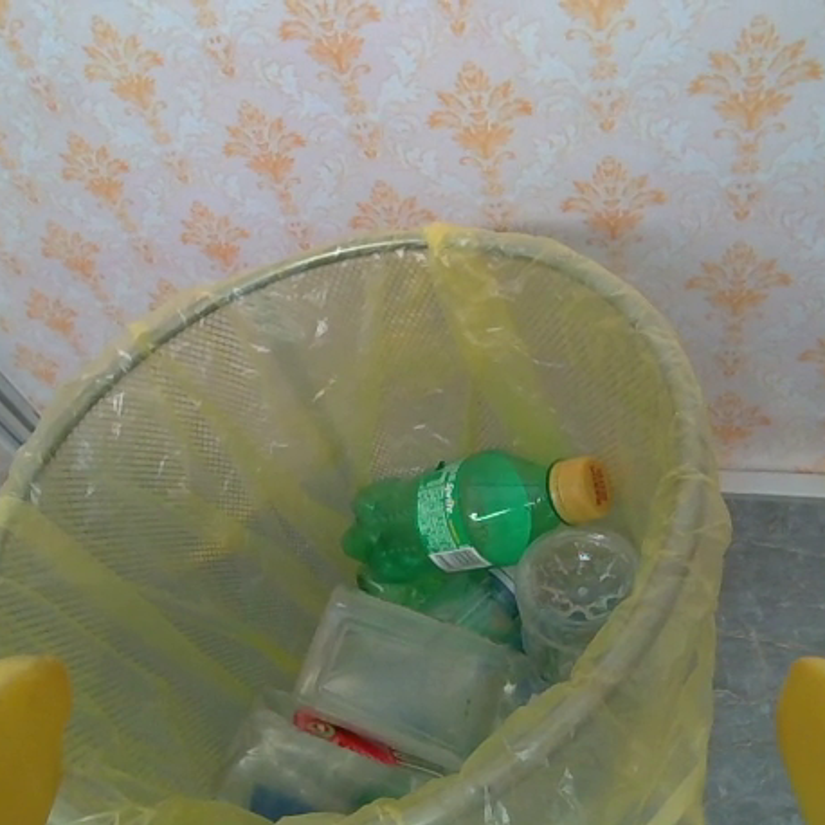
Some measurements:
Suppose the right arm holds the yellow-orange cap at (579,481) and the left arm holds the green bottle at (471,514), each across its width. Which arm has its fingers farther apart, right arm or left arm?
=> left arm
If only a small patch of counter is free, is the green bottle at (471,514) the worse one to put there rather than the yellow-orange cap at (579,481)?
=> yes
